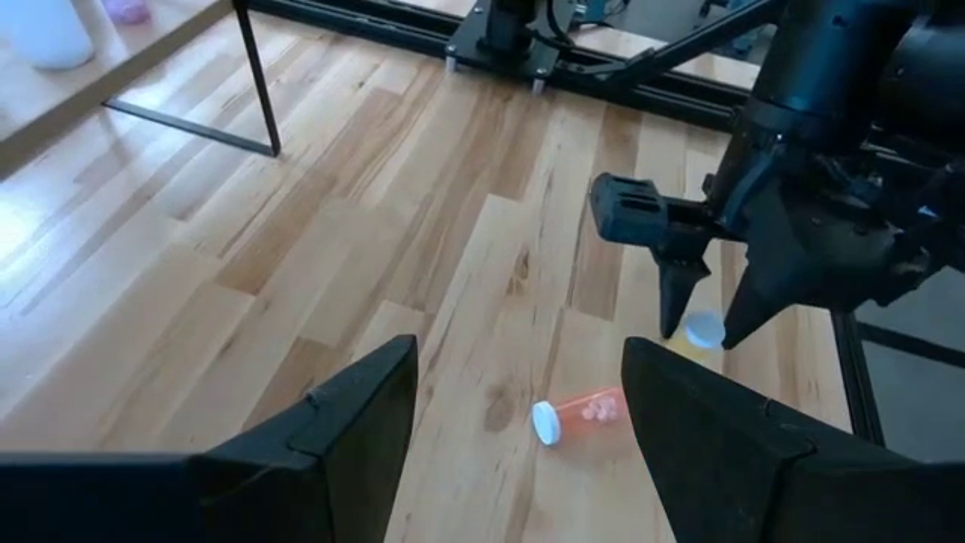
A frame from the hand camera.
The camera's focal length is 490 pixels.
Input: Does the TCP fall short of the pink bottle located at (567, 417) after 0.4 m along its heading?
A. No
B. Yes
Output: A
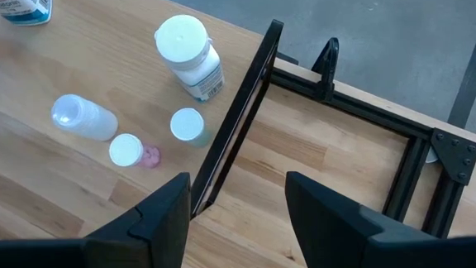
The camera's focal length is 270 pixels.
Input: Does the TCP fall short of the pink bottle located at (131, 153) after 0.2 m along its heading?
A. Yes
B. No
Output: B
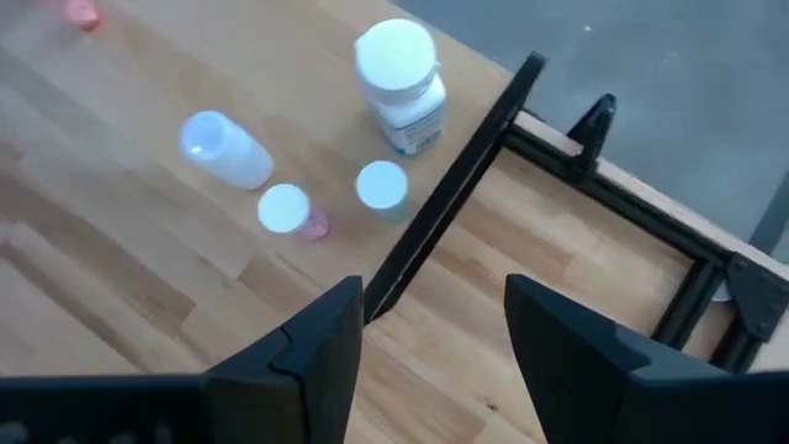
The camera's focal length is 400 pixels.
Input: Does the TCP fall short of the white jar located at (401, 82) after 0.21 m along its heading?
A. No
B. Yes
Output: A
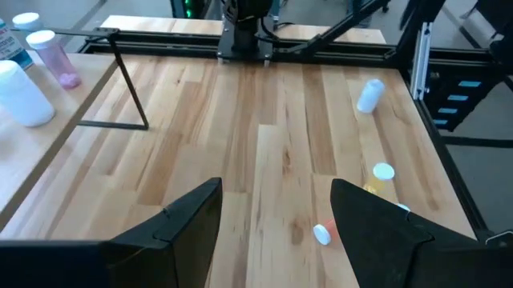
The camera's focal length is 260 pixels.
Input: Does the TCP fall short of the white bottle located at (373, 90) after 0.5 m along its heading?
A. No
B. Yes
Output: A
